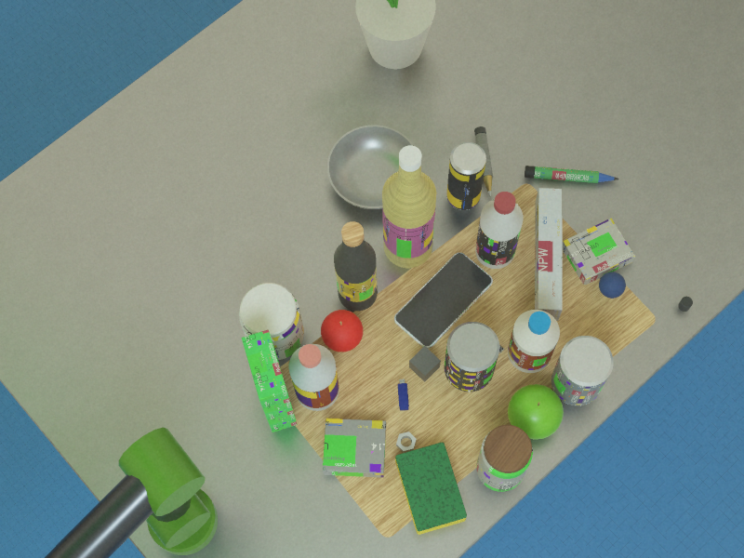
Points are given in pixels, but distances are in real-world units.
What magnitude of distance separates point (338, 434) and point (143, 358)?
32.2cm

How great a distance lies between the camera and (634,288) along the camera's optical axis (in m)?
1.804

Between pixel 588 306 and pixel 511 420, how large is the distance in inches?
9.12

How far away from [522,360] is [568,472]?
2.565ft

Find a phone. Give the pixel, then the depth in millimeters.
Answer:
(443, 299), 1794 millimeters

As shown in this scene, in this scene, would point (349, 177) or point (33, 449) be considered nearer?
point (349, 177)

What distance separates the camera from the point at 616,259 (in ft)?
5.885

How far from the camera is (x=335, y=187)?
183.2cm

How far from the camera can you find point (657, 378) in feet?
8.176

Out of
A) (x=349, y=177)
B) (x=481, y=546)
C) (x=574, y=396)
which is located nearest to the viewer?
(x=574, y=396)

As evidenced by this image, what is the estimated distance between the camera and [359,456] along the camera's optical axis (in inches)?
66.51

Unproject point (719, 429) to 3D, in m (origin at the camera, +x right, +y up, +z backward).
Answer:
(0.716, -0.310, -2.450)

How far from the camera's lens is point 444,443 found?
1.690 m

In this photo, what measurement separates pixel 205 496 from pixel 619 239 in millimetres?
725

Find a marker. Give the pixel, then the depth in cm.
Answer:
(484, 143), 187.8 cm

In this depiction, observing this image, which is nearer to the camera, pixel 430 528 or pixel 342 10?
pixel 430 528

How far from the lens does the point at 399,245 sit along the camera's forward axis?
1.745 m

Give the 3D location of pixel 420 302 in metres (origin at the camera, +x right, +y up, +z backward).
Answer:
(0.074, -0.036, -1.793)

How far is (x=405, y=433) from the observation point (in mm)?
1715
